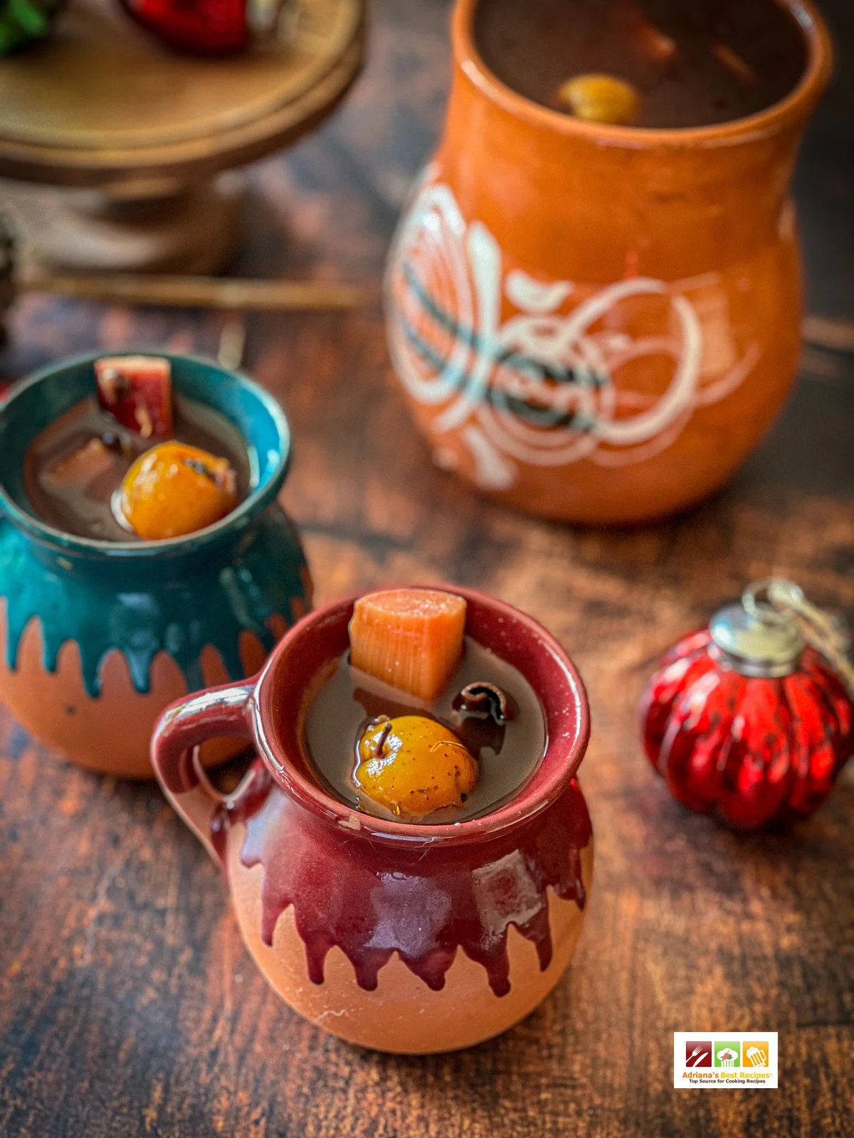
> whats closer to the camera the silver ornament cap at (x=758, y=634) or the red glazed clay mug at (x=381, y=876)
The red glazed clay mug.
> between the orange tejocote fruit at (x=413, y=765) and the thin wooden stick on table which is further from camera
The thin wooden stick on table.
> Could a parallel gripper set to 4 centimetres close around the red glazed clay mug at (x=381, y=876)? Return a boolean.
False
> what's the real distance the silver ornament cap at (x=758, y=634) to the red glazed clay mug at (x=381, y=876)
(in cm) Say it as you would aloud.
Fifteen centimetres.
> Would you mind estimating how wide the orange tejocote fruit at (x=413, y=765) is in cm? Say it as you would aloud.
Three centimetres.
